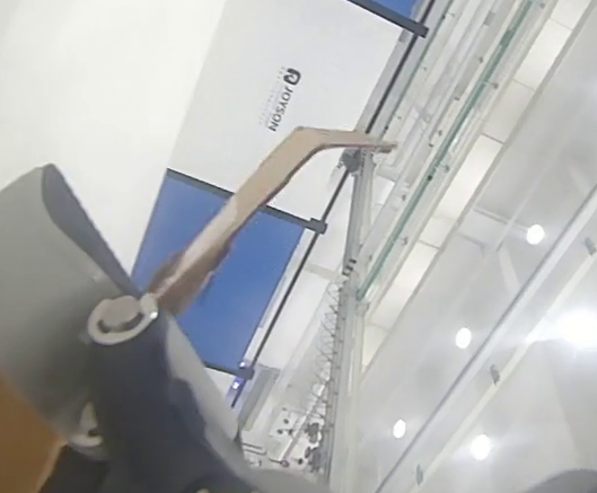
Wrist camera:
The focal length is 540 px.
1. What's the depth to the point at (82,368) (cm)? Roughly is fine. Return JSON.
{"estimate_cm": 10}
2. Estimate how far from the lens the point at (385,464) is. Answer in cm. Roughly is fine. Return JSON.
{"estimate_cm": 658}
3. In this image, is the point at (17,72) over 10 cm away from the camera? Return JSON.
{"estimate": true}
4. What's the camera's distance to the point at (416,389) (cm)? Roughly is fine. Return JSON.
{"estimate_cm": 640}
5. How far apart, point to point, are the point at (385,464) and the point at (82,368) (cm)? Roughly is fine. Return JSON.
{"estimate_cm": 703}
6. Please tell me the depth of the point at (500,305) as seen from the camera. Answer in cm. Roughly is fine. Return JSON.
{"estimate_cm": 535}
